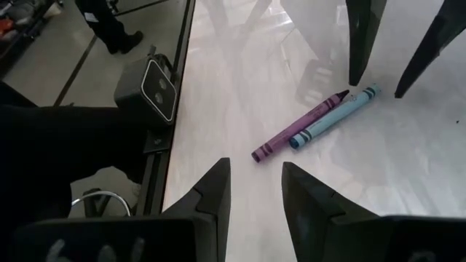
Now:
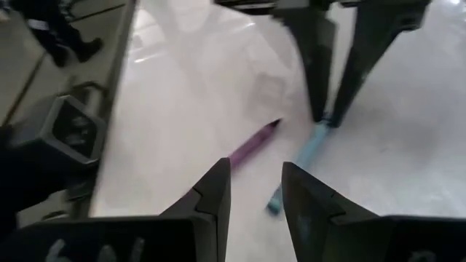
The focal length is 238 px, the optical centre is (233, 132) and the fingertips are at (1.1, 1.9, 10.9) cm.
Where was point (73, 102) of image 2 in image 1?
[159, 67]
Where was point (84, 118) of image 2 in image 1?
[166, 82]
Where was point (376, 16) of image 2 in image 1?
out of view
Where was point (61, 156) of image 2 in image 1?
[151, 110]
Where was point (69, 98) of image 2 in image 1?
[155, 63]
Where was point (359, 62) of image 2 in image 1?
[443, 31]
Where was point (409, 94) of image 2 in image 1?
out of view
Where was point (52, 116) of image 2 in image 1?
[145, 75]
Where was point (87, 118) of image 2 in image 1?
[168, 83]
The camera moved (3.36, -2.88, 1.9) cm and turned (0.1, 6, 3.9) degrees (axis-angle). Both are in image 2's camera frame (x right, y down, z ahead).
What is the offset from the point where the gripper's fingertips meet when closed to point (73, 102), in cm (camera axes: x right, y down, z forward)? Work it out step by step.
Match in image 1: (159, 67)
Lens distortion: small
Corrected for the turn = (159, 67) rotated by (-0.1, -6, -3.9) degrees = (126, 71)
Shift in x = 126 - 73 = 53 px
Pixels from centre = 126 - 233 = -107 px
Depth = (focal length * move right - pixels from centre * move ahead) / shift = (238 * 3.36 - (-107) * 1.9) / 53 = (799.68 - (-203.3)) / 53 = 1002.98 / 53 = 18.9 cm
Right of the camera ≈ -12.9 cm
Down from the camera ≈ -2.4 cm
From the fingertips = (right, down, depth) - fingertips = (-12.9, -2.4, 18.9) - (1.1, 1.9, 10.9) = (-14.0, -4.3, 8.0) cm
Is that point where the fingertips would close? no
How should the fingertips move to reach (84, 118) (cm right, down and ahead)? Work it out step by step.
Match in image 1: (166, 82)
Lens distortion: small
Corrected for the turn = (166, 82) rotated by (-0.1, -6, -3.9) degrees = (135, 86)
Shift in x = 135 - 84 = 51 px
Pixels from centre = 135 - 233 = -98 px
Depth = (focal length * move right - pixels from centre * move ahead) / shift = (238 * 3.36 - (-98) * 1.9) / 51 = (799.68 - (-186.2)) / 51 = 985.88 / 51 = 19.3 cm
Right of the camera ≈ -12.3 cm
Down from the camera ≈ -1.1 cm
From the fingertips = (right, down, depth) - fingertips = (-12.3, -1.1, 19.3) - (1.1, 1.9, 10.9) = (-13.4, -3.0, 8.4) cm
Is that point where the fingertips would close? no
